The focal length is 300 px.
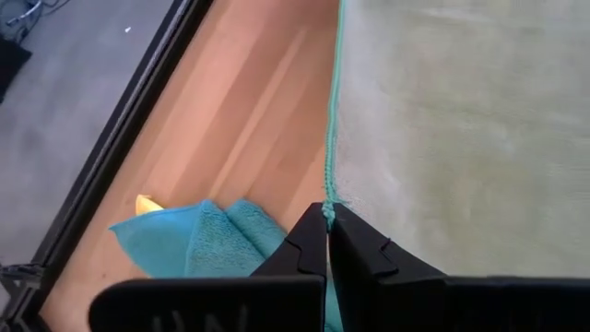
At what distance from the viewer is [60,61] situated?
192.4 centimetres

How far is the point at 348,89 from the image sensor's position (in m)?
0.301

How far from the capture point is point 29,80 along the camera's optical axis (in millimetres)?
1988

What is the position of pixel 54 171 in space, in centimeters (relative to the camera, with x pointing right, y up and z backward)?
(-141.5, -1.1, -171.7)

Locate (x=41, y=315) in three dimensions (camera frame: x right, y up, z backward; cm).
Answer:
(-33.7, -19.2, -38.7)

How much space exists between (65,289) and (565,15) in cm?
62.1

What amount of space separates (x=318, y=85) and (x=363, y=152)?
9.4 cm

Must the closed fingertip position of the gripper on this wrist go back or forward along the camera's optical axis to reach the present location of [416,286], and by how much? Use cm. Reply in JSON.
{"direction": "back", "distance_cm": 6.8}

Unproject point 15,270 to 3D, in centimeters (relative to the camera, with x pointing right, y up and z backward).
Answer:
(-36.8, -13.2, -38.5)

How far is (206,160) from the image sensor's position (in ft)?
1.154

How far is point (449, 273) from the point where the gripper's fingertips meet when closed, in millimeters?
189

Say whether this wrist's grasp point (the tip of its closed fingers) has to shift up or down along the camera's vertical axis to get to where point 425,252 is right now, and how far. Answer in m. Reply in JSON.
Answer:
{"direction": "down", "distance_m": 0.052}

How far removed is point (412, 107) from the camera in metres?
0.283

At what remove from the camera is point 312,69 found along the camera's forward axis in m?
0.331

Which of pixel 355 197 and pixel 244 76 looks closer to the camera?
pixel 355 197

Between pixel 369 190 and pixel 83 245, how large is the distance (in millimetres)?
375

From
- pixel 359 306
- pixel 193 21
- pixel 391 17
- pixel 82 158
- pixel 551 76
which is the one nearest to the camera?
pixel 359 306

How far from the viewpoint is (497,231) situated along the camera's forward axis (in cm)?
23.9

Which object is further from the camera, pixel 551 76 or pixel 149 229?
pixel 149 229

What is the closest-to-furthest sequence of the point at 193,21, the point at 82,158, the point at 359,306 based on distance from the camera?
1. the point at 359,306
2. the point at 193,21
3. the point at 82,158

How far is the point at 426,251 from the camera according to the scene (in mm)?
253

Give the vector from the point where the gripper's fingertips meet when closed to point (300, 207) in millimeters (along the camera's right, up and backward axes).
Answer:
(-7, -20, -191)

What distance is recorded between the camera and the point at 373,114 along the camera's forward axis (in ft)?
0.953

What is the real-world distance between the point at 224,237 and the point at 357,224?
0.238m

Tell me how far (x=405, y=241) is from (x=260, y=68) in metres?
0.248

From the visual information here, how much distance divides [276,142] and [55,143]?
2030mm

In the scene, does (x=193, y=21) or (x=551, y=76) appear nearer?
(x=551, y=76)
